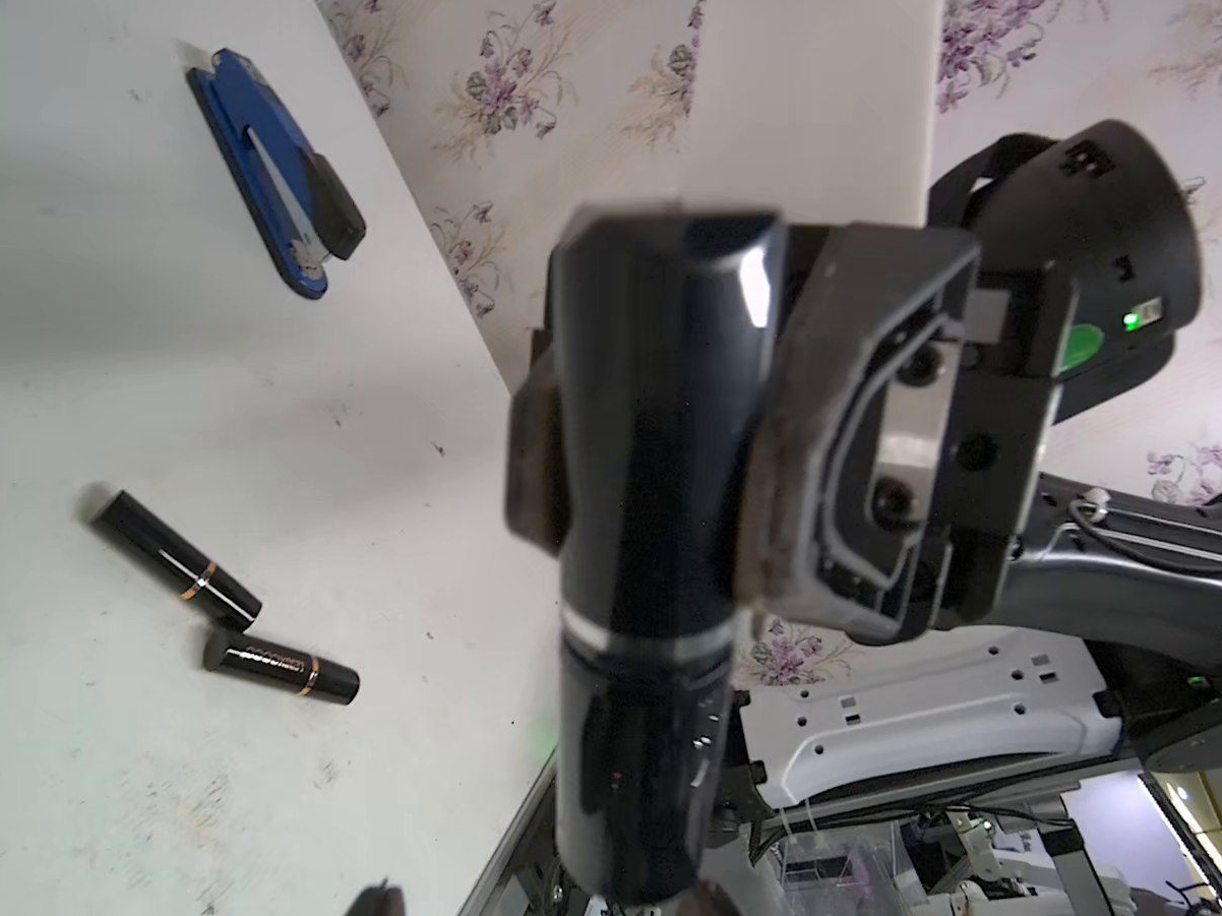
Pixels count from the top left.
Suppose the black lipstick tube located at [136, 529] and the blue stapler were aligned directly in front of the lens, one behind the other. Which would be hidden, the black lipstick tube or the blue stapler?
=> The blue stapler.
If this photo were rotated 360 degrees, which side would the black lipstick tube be on, left or right?
=> Left.
On which side should I place a label so it sits over the black lipstick tube, right or left?
=> Left.
Where would the blue stapler land, top or bottom, once the image is given a quarter-turn counterclockwise?
=> Bottom.
